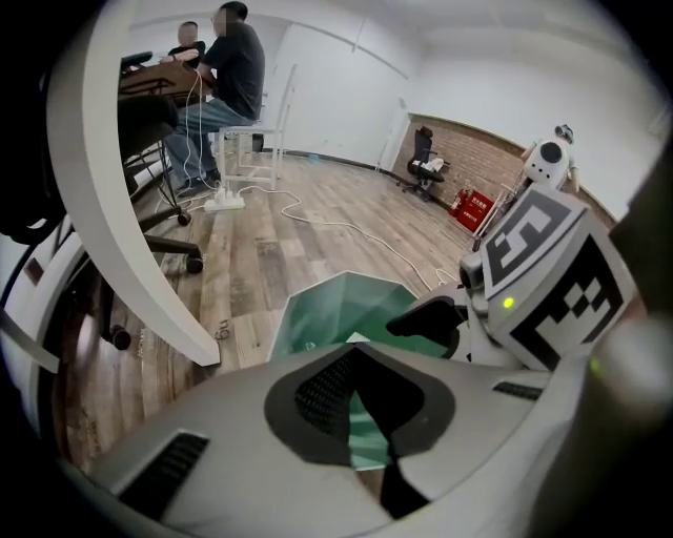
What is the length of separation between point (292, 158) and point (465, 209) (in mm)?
2599

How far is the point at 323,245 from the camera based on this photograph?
708mm

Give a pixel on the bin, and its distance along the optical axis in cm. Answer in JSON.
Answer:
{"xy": [337, 310], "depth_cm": 26.4}

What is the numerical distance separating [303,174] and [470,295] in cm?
173.2

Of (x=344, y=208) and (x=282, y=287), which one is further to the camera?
(x=344, y=208)

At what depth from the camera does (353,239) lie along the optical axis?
2.682 feet

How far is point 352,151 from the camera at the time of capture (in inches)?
99.55

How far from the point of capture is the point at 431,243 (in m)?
1.101

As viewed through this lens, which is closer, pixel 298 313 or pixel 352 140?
pixel 298 313

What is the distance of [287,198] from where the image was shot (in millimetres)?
960

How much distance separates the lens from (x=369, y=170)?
2.811 m

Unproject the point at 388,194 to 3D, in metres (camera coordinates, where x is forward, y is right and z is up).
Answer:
(1.753, 0.465, 0.832)

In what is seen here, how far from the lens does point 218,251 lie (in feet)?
1.648

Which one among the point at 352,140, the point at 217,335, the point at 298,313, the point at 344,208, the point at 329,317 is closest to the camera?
the point at 298,313

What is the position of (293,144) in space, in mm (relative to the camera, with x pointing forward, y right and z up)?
(2039, -857, 1881)

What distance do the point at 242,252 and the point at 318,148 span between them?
254.3cm

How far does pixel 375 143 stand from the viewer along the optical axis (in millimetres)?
2568

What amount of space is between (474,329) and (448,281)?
841mm
